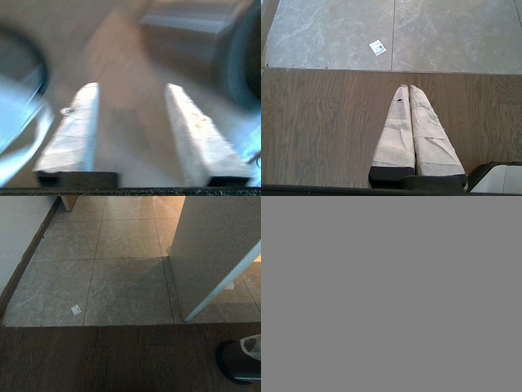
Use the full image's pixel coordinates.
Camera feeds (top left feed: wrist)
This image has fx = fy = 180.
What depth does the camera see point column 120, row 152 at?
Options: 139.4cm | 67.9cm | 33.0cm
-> 67.9cm
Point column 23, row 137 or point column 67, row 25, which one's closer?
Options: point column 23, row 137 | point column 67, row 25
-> point column 67, row 25
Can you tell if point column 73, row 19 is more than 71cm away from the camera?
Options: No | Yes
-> No
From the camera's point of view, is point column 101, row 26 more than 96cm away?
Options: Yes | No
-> No
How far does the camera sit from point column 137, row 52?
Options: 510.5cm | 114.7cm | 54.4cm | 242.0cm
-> 54.4cm
